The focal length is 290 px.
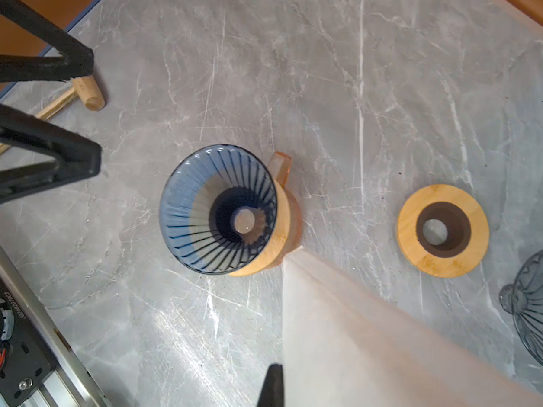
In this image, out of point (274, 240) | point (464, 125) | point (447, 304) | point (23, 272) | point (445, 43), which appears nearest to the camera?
point (274, 240)

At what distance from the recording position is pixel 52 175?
12.5 cm

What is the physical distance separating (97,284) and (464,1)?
61.3cm

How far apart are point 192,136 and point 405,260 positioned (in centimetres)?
32.0

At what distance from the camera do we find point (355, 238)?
356mm

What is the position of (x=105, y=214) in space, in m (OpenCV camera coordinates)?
(-0.225, 0.015, 0.416)

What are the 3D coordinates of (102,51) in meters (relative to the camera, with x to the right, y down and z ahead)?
(-0.253, -0.215, 0.466)

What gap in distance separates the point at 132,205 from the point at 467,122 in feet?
1.491

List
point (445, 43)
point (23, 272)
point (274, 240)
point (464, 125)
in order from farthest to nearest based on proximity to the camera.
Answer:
1. point (23, 272)
2. point (445, 43)
3. point (464, 125)
4. point (274, 240)

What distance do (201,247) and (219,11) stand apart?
1.174 ft

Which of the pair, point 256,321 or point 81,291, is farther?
point 81,291

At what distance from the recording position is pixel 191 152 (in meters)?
0.413

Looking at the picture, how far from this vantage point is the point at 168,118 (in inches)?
16.84

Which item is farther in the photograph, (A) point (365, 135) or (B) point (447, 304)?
(A) point (365, 135)

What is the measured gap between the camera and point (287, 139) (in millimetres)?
394

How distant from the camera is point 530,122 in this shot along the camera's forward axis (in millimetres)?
347

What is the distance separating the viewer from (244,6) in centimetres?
44.2

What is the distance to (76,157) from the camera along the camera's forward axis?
12.5 centimetres

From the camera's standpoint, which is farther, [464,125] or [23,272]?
[23,272]

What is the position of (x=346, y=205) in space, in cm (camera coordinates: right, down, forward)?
(9.7, 0.2, 36.5)

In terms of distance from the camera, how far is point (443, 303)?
32.6 cm

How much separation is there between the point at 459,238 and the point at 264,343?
25.6cm

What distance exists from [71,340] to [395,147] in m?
0.479
